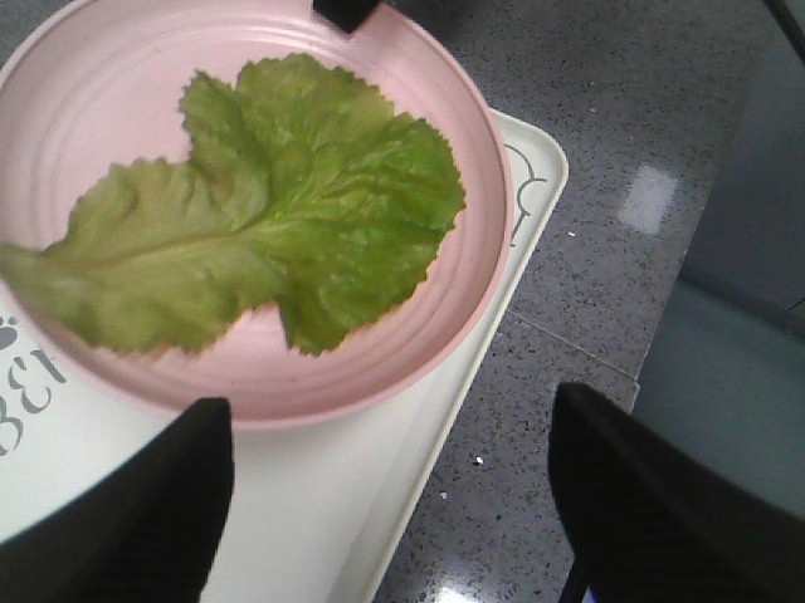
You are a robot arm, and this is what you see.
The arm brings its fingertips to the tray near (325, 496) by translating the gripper 2.7 cm left, 13.4 cm down and 13.4 cm forward.
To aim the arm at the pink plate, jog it 12.6 cm left and 4.7 cm up.
